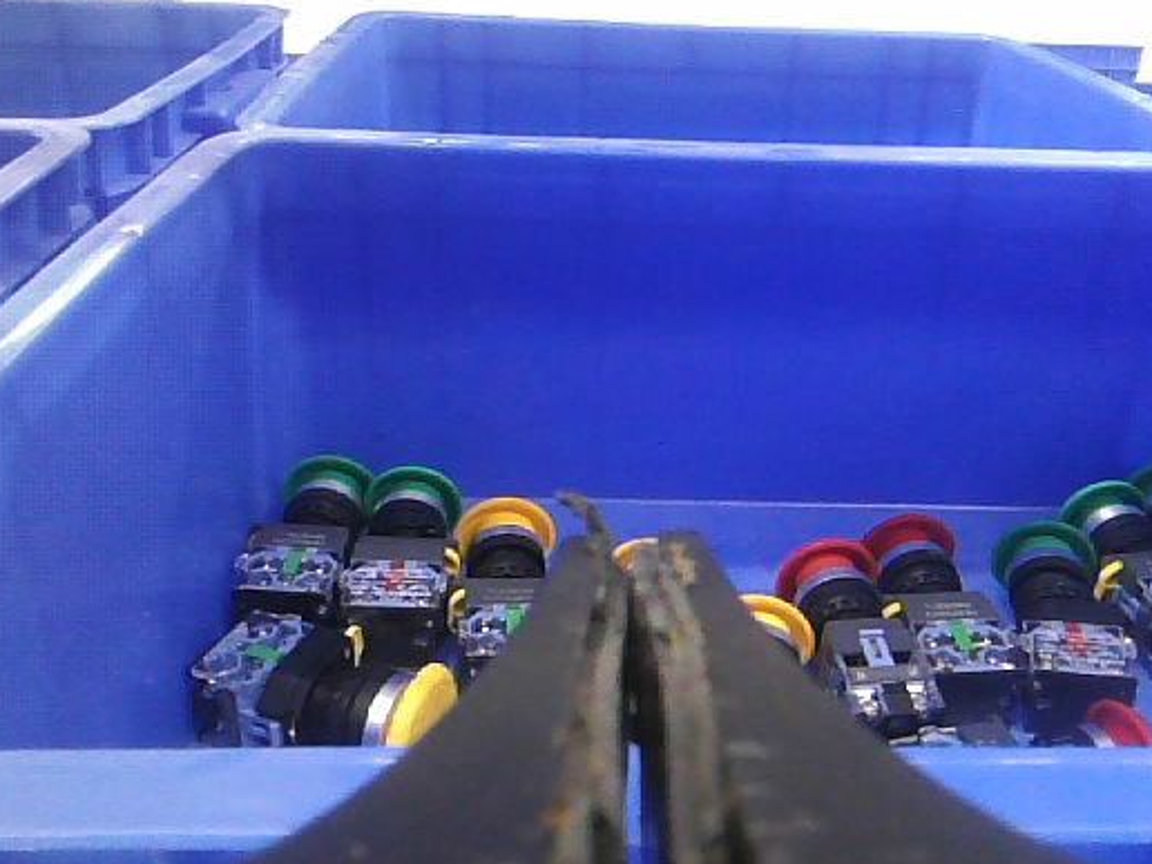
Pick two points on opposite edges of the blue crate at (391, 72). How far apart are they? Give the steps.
True span ≈ 42.0 cm
Edge pixels: (290, 68), (1149, 101)
Span in the image = √((1149 - 290)² + (101 - 68)²) = 860 px
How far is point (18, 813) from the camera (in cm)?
14.6
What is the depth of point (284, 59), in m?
0.66
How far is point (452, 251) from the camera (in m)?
0.42
